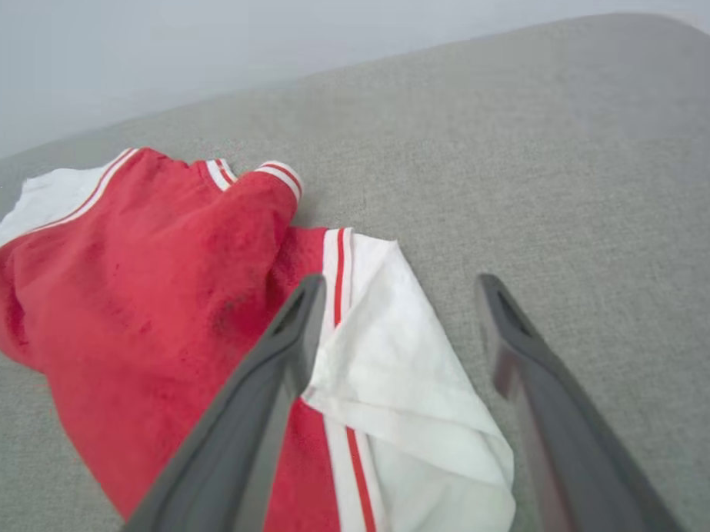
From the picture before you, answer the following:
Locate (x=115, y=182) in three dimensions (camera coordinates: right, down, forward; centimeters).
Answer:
(-18.3, -6.4, 30.2)

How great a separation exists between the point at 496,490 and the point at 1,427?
0.882ft

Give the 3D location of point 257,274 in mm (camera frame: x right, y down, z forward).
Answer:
(-47, 4, 187)

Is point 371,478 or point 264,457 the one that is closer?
point 264,457

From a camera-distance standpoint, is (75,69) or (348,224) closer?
(348,224)

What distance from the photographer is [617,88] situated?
0.260 meters

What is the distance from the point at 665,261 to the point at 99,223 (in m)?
0.332

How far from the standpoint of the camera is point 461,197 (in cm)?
22.6

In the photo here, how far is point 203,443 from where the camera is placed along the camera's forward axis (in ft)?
0.211

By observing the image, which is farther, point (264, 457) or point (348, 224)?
point (348, 224)

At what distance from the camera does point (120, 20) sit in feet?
1.731

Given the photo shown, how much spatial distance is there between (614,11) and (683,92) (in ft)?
1.222

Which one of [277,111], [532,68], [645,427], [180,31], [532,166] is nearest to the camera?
[645,427]

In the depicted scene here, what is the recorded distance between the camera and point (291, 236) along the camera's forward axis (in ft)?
0.747

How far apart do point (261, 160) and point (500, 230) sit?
0.632ft

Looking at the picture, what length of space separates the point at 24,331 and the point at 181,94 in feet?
1.657

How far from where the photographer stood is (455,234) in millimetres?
211

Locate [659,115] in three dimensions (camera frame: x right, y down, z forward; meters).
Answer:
(0.209, -0.104, 0.232)

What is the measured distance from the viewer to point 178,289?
0.577ft

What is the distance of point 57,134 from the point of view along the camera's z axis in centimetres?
66.5

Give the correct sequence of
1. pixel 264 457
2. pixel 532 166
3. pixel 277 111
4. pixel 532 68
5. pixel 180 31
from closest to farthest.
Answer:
pixel 264 457
pixel 532 166
pixel 532 68
pixel 277 111
pixel 180 31

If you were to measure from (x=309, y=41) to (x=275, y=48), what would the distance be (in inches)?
2.07

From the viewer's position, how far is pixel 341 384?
0.565 feet
